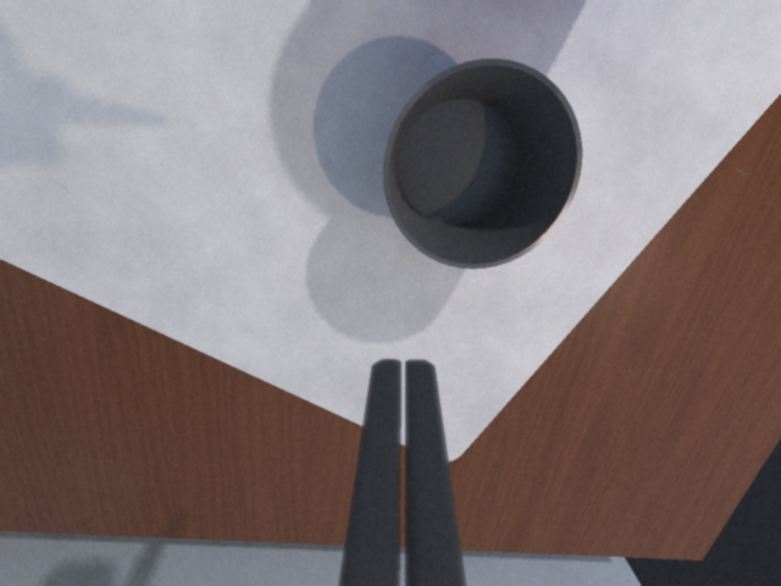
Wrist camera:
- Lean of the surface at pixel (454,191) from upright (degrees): 90
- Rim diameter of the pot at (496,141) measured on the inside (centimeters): 9.6
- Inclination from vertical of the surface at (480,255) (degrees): 7
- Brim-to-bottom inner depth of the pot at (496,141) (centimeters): 6.0
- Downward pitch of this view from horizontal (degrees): 68
